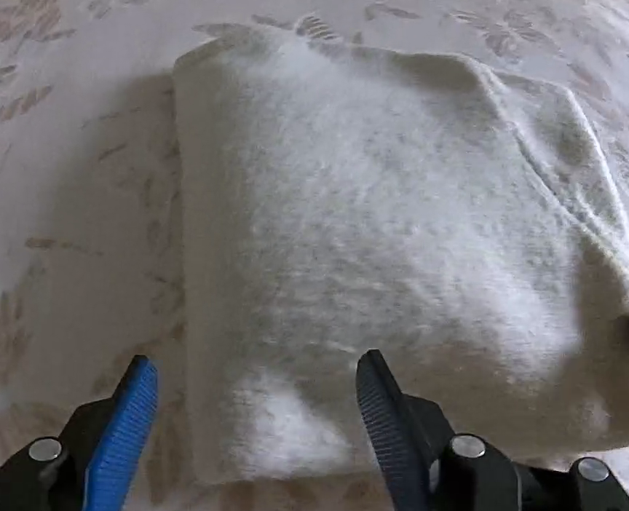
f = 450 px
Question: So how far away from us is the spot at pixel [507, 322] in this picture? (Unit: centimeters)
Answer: Looks like 18 cm.

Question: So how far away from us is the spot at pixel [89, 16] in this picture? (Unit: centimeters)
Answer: Roughly 33 cm from the viewpoint.

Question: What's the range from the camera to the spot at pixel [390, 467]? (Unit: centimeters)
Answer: Looks like 9 cm.

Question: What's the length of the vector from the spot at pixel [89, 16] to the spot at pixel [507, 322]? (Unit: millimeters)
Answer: Approximately 400 mm.

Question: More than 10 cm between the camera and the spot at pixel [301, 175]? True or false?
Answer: true

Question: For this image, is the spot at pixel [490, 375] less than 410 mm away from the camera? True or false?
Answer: true

